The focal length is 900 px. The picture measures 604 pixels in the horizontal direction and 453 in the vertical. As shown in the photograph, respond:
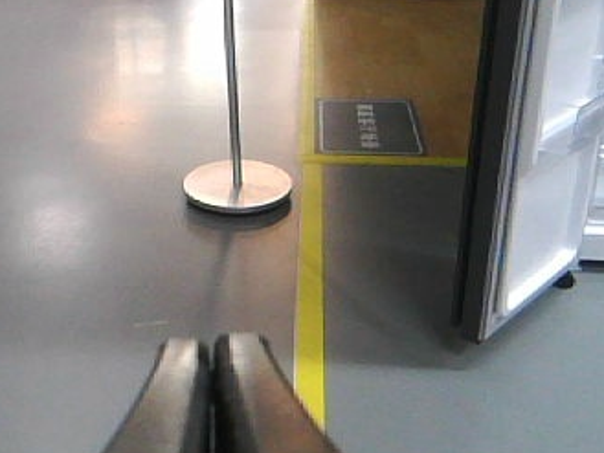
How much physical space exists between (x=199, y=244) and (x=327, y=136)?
2.229ft

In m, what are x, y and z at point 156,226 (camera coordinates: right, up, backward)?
(-0.340, -0.001, -2.110)

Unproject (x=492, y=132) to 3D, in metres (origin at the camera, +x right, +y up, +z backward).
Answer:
(0.294, 0.147, -1.447)

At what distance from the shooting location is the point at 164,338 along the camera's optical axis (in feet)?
5.535

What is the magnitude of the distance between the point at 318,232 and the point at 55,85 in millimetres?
1377

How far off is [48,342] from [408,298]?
0.698m

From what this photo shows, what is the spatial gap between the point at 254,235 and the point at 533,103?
2.622 feet

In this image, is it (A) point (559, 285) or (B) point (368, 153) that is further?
(B) point (368, 153)

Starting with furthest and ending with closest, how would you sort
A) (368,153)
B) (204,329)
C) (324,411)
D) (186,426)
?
(368,153) → (204,329) → (324,411) → (186,426)

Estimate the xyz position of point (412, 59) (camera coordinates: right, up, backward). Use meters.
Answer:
(0.382, 0.585, -3.205)

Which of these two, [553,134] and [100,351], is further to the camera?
[100,351]

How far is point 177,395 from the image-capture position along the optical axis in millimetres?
72

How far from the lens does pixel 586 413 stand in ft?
5.017

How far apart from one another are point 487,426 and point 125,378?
601 millimetres

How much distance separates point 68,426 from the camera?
146.3 cm

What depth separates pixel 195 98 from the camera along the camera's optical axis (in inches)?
111.70

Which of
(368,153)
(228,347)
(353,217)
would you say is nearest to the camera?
(228,347)

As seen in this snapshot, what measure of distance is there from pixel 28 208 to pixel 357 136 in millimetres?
938

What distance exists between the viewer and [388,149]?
2481mm

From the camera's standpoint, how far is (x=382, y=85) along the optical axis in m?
2.956

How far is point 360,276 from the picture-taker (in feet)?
6.213

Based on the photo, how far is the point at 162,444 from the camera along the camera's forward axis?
2.66 inches

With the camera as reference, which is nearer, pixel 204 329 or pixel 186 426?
pixel 186 426
